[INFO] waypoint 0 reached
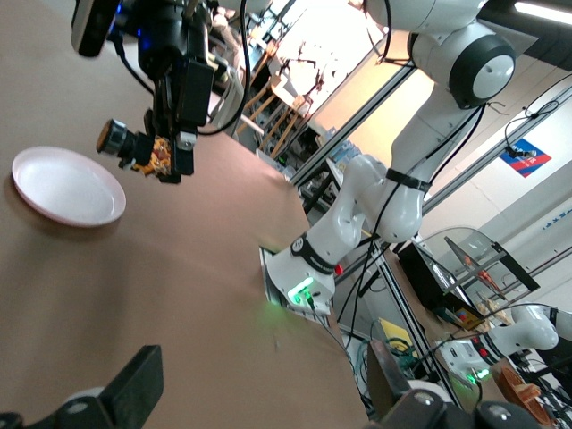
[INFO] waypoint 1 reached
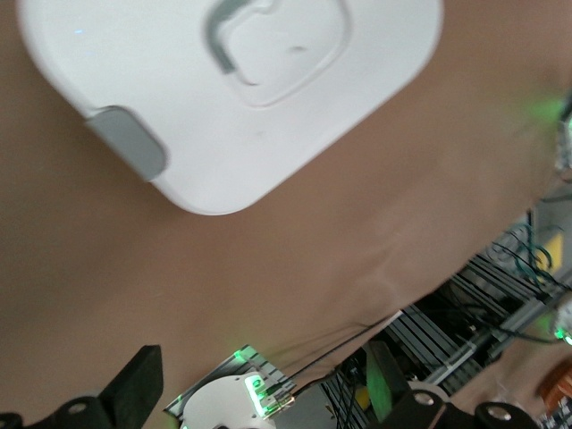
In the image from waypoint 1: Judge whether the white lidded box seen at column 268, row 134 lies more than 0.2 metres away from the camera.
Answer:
yes
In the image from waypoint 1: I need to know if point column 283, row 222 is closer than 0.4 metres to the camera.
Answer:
no
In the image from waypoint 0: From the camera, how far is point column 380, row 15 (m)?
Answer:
Approximately 0.538 metres.
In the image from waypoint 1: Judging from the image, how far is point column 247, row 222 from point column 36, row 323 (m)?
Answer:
Straight line: 0.322 metres.
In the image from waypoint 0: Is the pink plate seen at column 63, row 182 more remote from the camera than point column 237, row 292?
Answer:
no
